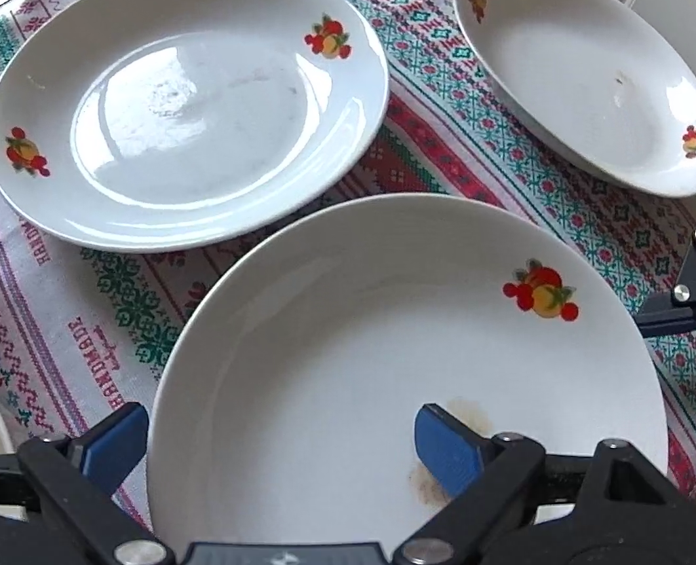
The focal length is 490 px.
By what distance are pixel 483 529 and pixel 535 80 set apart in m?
0.26

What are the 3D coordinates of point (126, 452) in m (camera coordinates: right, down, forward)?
(-0.058, 0.045, 0.114)

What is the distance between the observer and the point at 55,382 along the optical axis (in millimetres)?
164

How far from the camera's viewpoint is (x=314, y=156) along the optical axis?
0.20 meters

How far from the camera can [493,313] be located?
18.9 centimetres

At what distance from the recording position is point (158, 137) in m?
0.21

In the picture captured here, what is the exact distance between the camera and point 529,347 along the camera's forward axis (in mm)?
187

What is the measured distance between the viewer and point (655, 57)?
0.865 feet

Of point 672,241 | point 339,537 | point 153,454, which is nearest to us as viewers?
point 153,454

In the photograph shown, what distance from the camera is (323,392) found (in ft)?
0.56

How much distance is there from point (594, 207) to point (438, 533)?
0.706 ft

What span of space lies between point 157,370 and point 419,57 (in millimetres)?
211

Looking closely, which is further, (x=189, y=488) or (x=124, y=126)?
(x=124, y=126)

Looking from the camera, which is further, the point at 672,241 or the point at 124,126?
the point at 672,241

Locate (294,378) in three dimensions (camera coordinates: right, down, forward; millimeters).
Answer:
(-18, 33, 167)

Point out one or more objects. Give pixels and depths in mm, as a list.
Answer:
- patterned tablecloth [54, 274]: 179 mm
- deep dish [592, 78]: 265 mm
- clean fruit-printed plate [185, 110]: 217 mm

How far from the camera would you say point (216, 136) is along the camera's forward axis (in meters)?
0.21

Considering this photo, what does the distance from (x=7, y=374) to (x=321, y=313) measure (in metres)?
0.13
